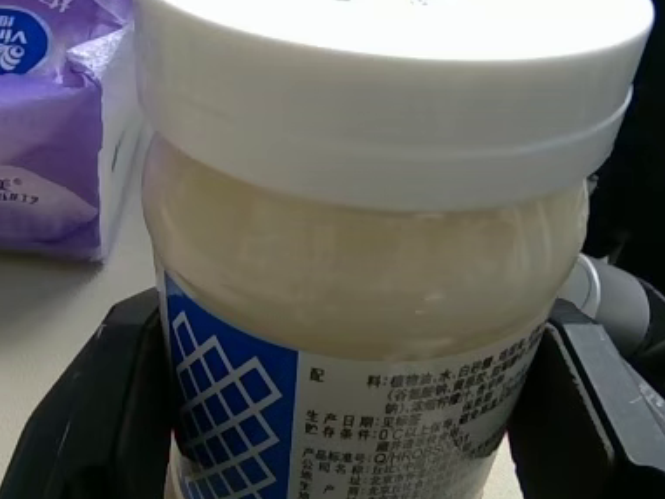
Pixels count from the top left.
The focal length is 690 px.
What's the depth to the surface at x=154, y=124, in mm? That's 69 mm.
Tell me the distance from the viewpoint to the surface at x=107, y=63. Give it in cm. 16 cm.
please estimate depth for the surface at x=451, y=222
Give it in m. Around 0.06 m.
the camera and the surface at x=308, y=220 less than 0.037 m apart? No.
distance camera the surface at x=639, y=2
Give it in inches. Depth: 3 in.
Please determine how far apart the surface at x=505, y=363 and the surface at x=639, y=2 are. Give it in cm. approx 4 cm
